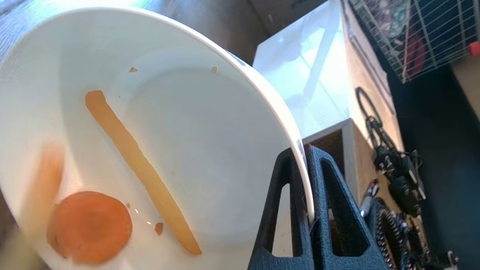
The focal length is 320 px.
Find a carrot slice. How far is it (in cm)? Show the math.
Pixel: (90, 227)
Endpoints: (76, 262), (104, 194)
Apparent span = √((104 - 76)² + (262 - 194)²) = 74 px
True span ≈ 3.1 cm
Distance from the camera = focal length · true span / apparent span = 320 · 3.1 / 74 = 13.4 cm
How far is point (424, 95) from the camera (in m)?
1.046
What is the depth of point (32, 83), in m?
0.113
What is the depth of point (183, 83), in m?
0.133
